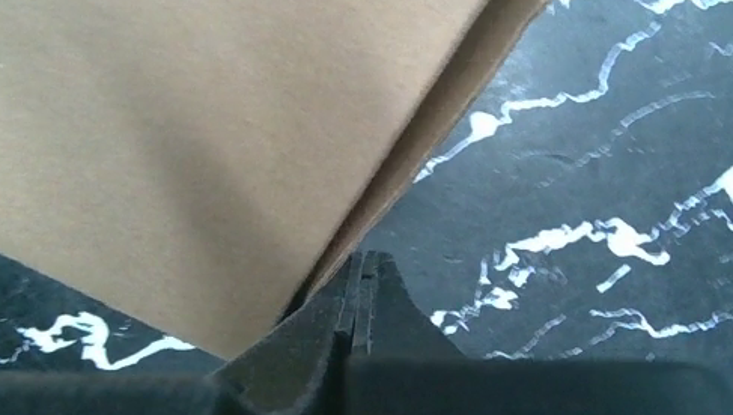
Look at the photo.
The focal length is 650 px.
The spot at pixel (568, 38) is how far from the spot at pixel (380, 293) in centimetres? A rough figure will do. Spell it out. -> Nine centimetres.
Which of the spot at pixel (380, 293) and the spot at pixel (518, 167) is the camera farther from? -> The spot at pixel (518, 167).
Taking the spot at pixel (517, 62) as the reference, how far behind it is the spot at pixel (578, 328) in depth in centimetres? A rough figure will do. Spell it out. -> Three centimetres.
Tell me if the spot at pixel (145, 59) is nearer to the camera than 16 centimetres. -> Yes.
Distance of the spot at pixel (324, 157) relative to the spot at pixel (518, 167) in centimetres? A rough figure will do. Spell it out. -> Eight centimetres.
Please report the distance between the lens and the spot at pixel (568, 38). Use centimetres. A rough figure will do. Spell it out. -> Seventeen centimetres.
